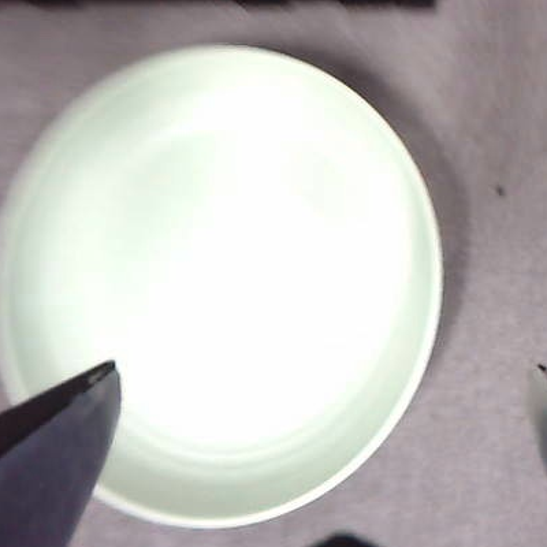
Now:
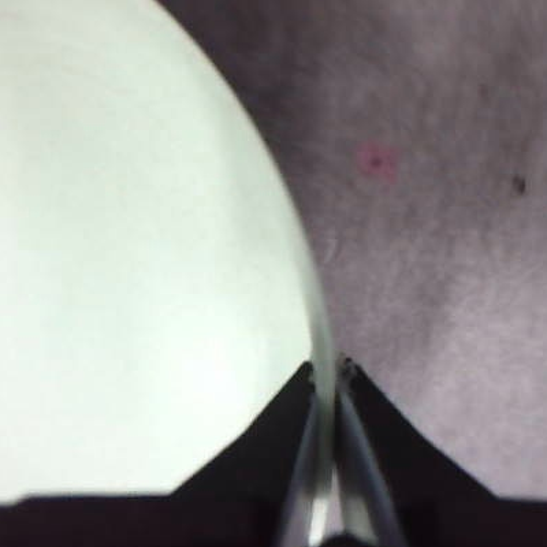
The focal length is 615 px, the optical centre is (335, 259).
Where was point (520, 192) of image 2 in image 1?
[501, 195]
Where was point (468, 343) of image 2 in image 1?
[473, 293]
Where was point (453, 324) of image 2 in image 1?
[463, 280]
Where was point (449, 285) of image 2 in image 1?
[460, 254]
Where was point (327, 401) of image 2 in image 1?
on the gripper
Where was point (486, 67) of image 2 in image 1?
[477, 124]
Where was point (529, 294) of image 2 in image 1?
[511, 258]
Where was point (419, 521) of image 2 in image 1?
on the gripper
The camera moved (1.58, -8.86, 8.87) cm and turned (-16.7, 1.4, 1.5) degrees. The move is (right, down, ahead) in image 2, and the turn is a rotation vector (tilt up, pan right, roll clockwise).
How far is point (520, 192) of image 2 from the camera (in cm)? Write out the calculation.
In image 1: (501, 195)
Lens distortion: small
With the camera's turn undone = (501, 195) rotated by (16.7, -1.4, -1.5) degrees = (493, -1)
Disparity in y = -1 - 192 = -193 px
Pixels from centre = -1 - 259 = -260 px
Depth = (focal length * move down - pixels from centre * move ahead) / disparity = (615 * (-8.86) - (-260) * 8.87) / (-193) = (-5448.9 - (-2306.2)) / (-193) = -3142.7 / (-193) = 16.3 cm
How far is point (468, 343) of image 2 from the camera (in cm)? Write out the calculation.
In image 1: (473, 293)
Lens distortion: small
With the camera's turn undone = (473, 293) rotated by (16.7, -1.4, -1.5) degrees = (459, 108)
Disparity in y = 108 - 343 = -235 px
Pixels from centre = 108 - 259 = -151 px
Depth = (focal length * move down - pixels from centre * move ahead) / disparity = (615 * (-8.86) - (-151) * 8.87) / (-235) = (-5448.9 - (-1339.37)) / (-235) = -4109.53 / (-235) = 17.5 cm
